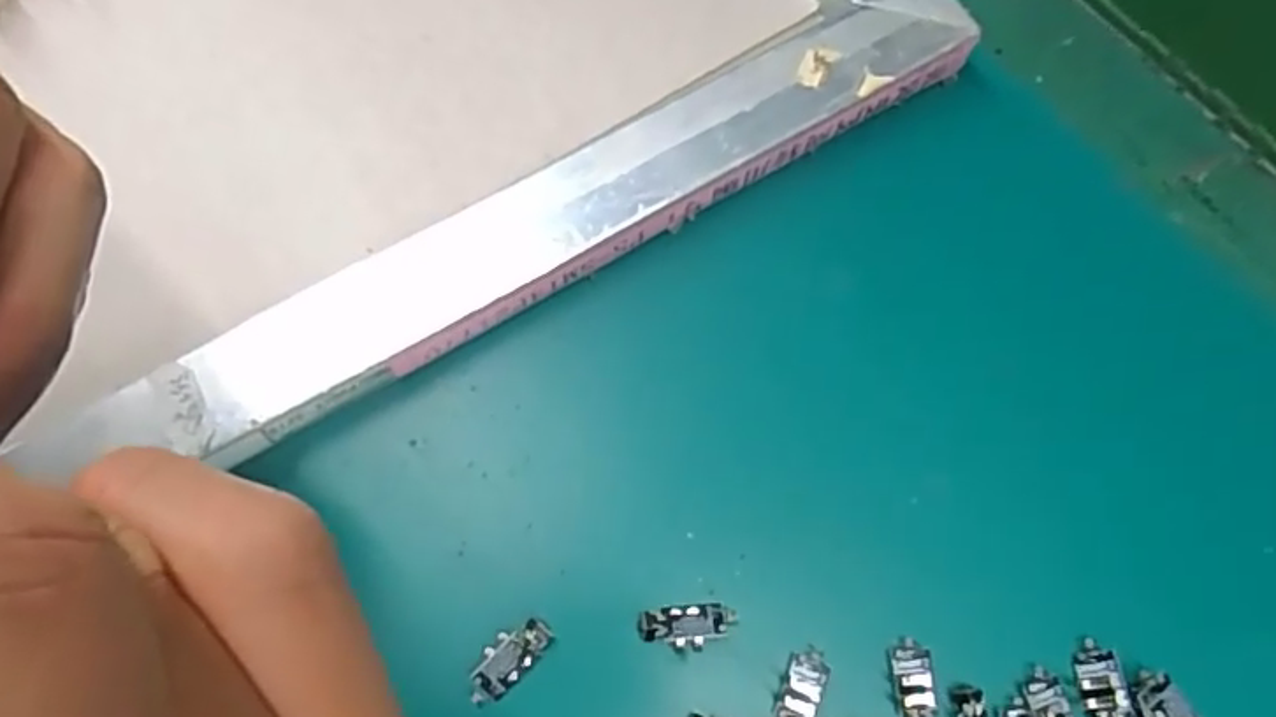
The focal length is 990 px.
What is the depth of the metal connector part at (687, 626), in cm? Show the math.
Opposite edges: (637, 622), (735, 622)
True size ≈ 2.7 cm
Apparent size = 735 − 637 = 98 px
Distance = focal length × true size / apparent size = 990 × 2.7 / 98 = 27.3 cm
